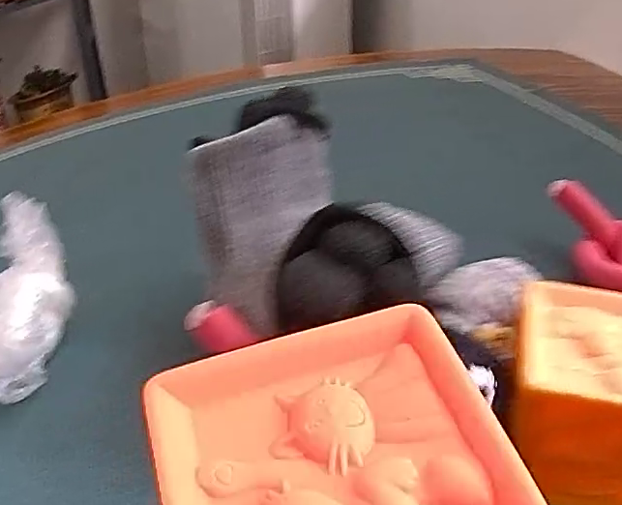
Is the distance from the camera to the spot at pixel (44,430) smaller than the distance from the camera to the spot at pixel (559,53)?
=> Yes.
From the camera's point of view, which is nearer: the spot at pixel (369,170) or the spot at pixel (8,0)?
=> The spot at pixel (369,170) is closer to the camera.
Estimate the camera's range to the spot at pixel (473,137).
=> Looks like 20.3 inches.
